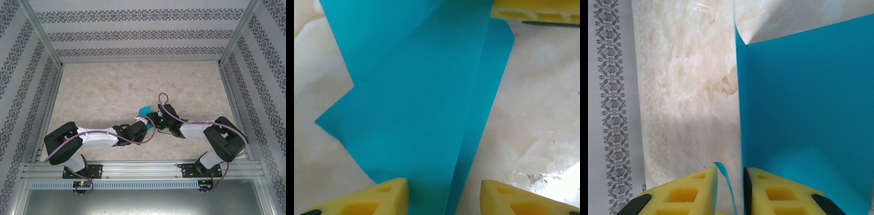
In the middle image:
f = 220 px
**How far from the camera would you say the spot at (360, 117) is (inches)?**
Depth: 4.7 inches.

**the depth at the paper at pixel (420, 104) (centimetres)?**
Depth: 11.6 centimetres.

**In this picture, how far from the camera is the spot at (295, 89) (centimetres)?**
It's 12.4 centimetres away.

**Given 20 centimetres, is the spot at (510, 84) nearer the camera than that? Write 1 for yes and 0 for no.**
1

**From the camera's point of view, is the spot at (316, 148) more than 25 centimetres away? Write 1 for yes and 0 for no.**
0

